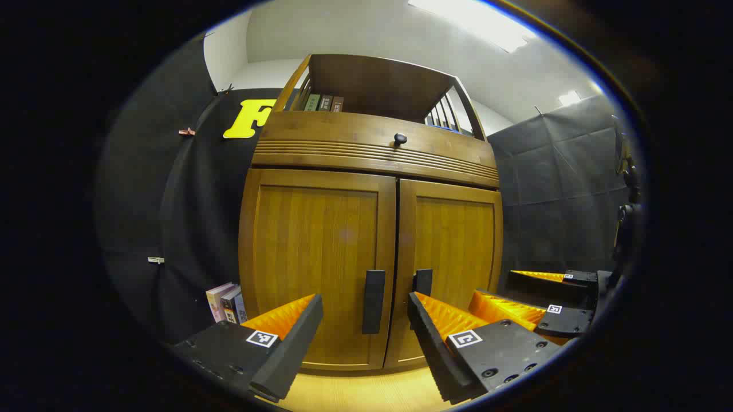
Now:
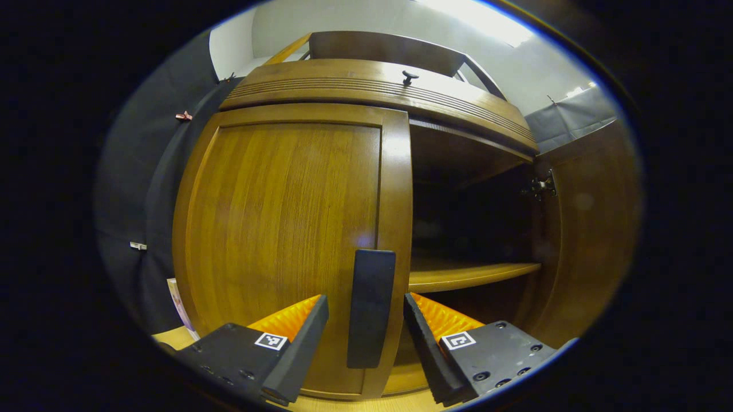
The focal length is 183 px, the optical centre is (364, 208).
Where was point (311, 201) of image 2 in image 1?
[339, 243]
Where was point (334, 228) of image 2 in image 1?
[353, 257]
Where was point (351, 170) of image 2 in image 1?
[360, 224]
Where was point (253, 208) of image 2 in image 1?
[303, 247]
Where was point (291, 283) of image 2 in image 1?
[330, 288]
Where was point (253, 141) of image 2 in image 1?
[293, 202]
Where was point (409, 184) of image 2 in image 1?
[393, 231]
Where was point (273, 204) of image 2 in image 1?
[316, 245]
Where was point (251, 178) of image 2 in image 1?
[299, 229]
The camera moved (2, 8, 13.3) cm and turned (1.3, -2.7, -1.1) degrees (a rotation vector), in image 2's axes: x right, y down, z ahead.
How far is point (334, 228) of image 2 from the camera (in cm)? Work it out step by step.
Same point in image 1: (353, 257)
Lens distortion: too large to triangulate
Estimated depth: about 16.4 cm
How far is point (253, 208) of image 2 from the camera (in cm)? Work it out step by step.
Same point in image 1: (303, 247)
Lens distortion: too large to triangulate
Estimated depth: about 15.8 cm
